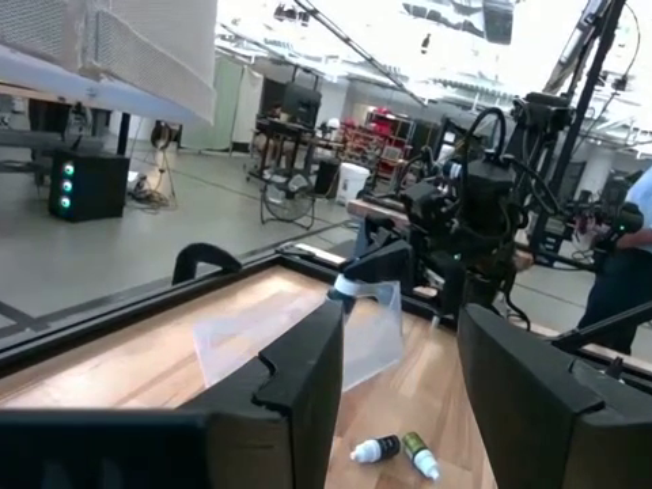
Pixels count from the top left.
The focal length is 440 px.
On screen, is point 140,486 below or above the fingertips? below
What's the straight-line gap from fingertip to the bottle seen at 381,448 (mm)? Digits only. 343
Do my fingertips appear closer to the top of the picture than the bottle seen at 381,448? yes
